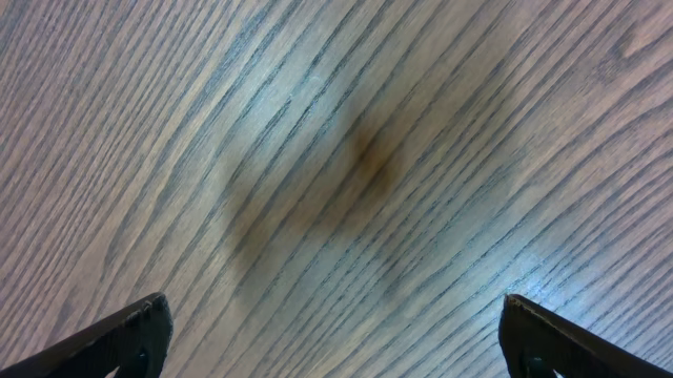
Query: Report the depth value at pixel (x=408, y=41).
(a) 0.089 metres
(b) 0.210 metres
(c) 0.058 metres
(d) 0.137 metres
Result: d
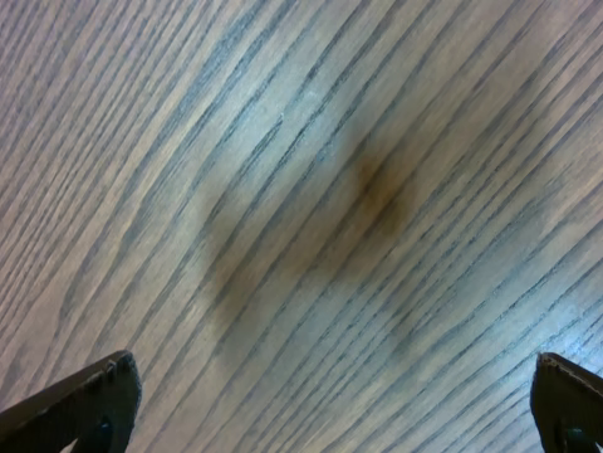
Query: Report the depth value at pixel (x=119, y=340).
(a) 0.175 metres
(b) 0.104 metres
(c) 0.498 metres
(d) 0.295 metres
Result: a
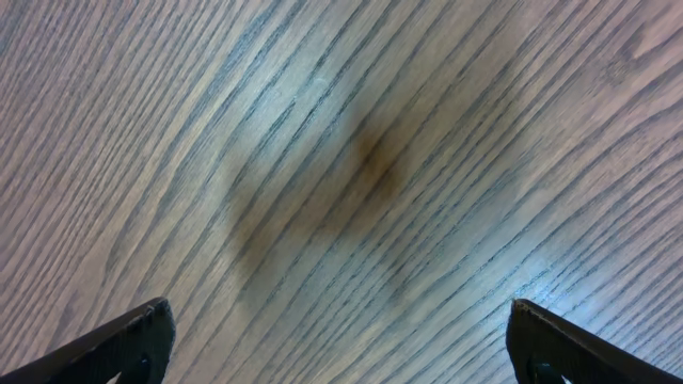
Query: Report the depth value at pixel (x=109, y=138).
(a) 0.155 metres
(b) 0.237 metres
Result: a
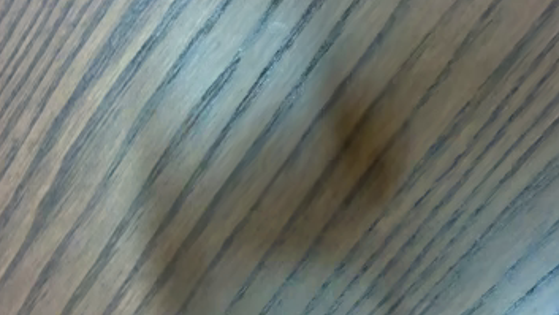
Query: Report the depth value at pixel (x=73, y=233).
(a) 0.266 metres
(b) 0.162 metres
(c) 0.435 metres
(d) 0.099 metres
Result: b
